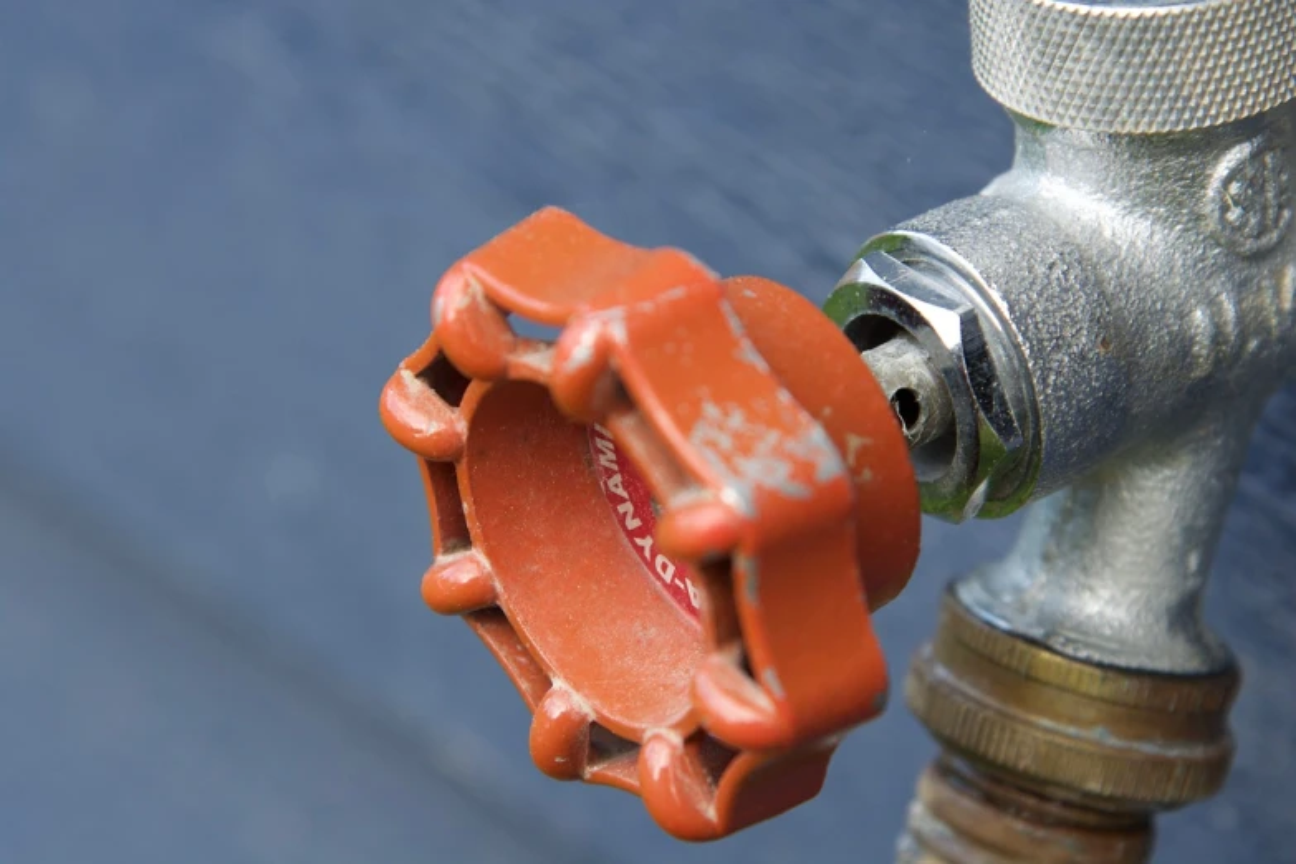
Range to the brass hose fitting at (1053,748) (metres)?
About 0.260 m.
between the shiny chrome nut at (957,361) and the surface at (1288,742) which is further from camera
My answer is the surface at (1288,742).
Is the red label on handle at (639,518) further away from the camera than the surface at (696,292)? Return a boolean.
True
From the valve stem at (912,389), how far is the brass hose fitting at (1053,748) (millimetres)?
Roughly 49 mm in a straight line.
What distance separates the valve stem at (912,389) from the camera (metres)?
Estimated at 0.232 m.
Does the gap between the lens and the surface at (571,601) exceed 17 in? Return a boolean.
False
